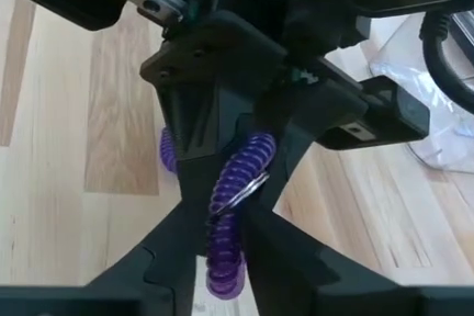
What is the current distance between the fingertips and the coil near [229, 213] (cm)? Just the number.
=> 0.3
